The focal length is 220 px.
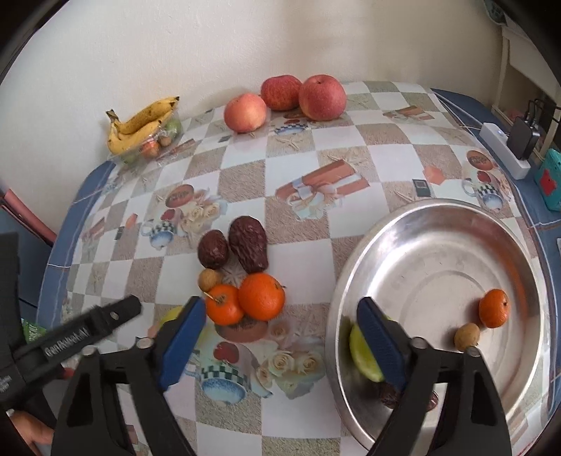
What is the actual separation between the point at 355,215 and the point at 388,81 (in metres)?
0.362

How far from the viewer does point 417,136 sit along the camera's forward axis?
0.228m

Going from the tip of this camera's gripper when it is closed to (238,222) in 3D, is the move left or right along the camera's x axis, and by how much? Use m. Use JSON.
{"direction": "left", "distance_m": 0.039}

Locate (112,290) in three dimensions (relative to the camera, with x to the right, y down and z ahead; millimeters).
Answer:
(-243, 71, 237)

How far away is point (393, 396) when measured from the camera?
0.338 feet

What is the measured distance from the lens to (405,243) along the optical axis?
17.1 centimetres

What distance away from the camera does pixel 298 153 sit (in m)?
0.257

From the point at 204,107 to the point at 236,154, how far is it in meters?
0.254

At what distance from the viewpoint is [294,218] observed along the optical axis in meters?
0.220

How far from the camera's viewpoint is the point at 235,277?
20.5 centimetres

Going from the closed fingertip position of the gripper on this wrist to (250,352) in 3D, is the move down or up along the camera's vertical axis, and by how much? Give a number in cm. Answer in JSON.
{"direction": "down", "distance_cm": 5.9}

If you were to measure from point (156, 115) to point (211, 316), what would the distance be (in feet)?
1.311

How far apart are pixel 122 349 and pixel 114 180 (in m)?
0.413

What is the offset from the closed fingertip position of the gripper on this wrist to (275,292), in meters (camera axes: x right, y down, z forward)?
(-0.004, 0.002, 0.031)

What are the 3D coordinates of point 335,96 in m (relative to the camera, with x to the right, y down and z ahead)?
(0.080, -0.208, 0.252)

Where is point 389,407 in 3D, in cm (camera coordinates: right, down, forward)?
(7.9, 11.9, 10.5)

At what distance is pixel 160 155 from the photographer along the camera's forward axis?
14.60 inches

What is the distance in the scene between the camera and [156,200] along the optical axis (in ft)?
0.967

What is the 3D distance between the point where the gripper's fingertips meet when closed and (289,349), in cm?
6.2

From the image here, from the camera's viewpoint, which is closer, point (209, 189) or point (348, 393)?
point (348, 393)

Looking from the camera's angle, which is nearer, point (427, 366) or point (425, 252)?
point (427, 366)

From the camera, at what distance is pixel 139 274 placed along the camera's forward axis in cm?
23.7

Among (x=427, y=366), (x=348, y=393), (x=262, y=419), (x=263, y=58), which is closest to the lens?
(x=427, y=366)

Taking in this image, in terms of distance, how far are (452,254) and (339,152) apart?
176mm

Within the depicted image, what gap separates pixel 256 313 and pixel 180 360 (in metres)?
0.085

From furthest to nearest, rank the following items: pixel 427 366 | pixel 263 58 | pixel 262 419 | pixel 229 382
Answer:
pixel 263 58 > pixel 229 382 > pixel 262 419 > pixel 427 366

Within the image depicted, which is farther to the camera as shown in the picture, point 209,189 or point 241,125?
point 241,125
